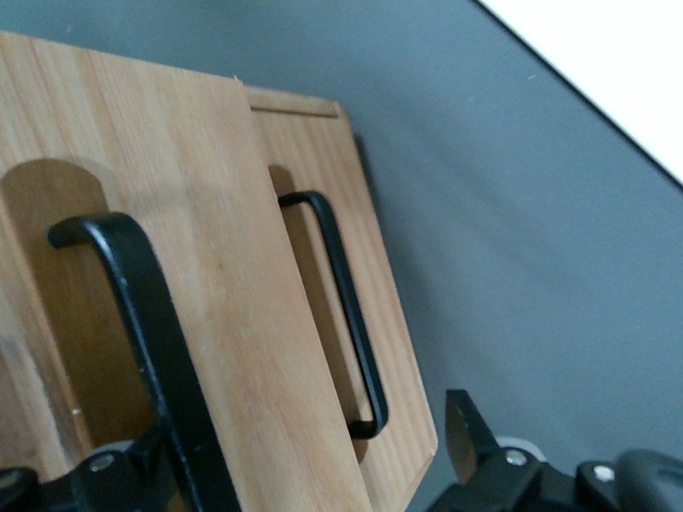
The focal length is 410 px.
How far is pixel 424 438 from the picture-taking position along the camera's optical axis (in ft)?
1.204

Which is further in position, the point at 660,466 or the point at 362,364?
the point at 362,364

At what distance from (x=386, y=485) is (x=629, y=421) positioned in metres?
0.188

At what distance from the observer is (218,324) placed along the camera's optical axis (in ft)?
0.534

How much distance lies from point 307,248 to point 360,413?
11.7 centimetres

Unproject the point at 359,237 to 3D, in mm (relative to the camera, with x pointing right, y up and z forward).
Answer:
(10, 16, 334)

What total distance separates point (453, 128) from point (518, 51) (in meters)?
0.067

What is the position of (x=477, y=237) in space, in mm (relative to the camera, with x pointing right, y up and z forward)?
(106, 16, 331)

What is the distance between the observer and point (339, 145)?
336 millimetres

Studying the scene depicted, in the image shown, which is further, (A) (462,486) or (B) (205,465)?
(B) (205,465)

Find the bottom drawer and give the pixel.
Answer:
[372, 352]

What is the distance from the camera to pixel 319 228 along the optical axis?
25.4cm

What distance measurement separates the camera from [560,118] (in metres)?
0.283

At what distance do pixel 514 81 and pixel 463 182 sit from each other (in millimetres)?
80

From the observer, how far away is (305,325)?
0.204 m

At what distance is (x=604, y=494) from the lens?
83 millimetres

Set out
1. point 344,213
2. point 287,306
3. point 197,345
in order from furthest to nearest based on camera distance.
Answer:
point 344,213 → point 287,306 → point 197,345

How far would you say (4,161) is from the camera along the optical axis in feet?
0.388
